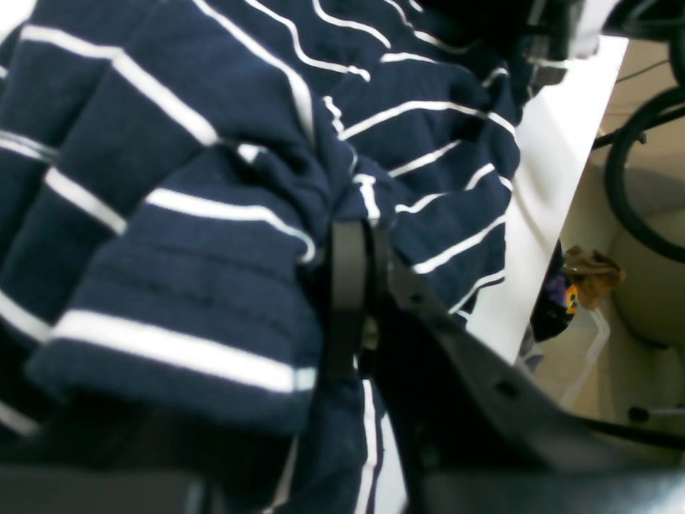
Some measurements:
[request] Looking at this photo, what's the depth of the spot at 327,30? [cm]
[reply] 18.4 centimeters
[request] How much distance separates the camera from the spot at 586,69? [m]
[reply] 0.354 meters
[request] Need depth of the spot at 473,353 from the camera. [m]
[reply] 0.070 meters
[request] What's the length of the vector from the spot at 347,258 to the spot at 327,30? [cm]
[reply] 14.4 centimeters
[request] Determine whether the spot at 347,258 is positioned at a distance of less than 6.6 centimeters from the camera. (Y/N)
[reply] N
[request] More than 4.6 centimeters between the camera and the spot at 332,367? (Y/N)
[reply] Y
